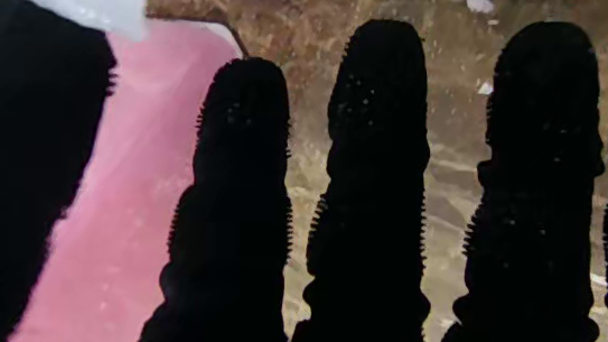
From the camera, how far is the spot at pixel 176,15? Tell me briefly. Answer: The depth of the spot at pixel 176,15 is 18.3 centimetres.
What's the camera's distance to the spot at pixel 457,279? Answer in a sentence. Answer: The z-distance from the camera to the spot at pixel 457,279 is 24.0 centimetres.
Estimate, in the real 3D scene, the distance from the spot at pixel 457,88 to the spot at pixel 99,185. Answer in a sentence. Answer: In the real scene, the spot at pixel 457,88 and the spot at pixel 99,185 are separated by 9.8 centimetres, point to point.
